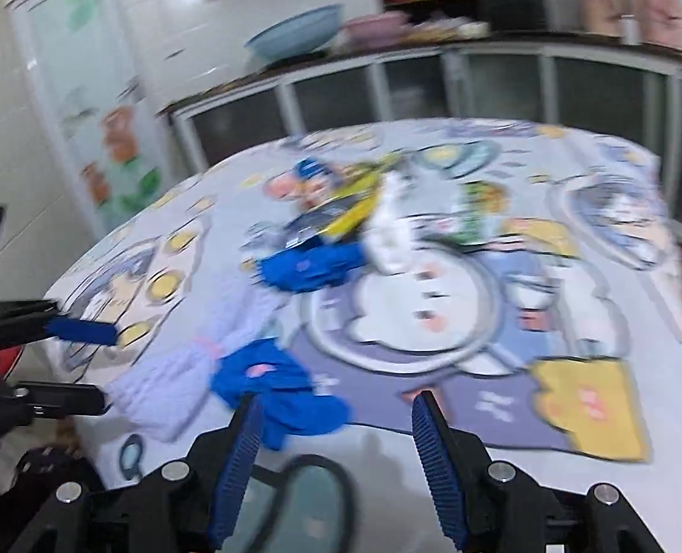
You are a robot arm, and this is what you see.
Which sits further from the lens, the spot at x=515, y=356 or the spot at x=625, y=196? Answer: When the spot at x=625, y=196 and the spot at x=515, y=356 are compared by camera distance, the farther is the spot at x=625, y=196.
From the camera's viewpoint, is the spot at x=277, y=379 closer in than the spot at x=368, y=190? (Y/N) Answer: Y
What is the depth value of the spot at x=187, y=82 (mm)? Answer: Seen from the camera, the spot at x=187, y=82 lies at a depth of 1896 millimetres.
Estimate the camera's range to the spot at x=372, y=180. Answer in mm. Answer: Seen from the camera, the spot at x=372, y=180 lies at a depth of 374 millimetres.
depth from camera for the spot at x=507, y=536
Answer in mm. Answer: Looking through the camera, the spot at x=507, y=536 is about 52 millimetres away.
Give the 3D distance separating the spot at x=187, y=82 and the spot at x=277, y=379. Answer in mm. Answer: A straight line from the spot at x=187, y=82 to the spot at x=277, y=379 would be 2267 millimetres long.
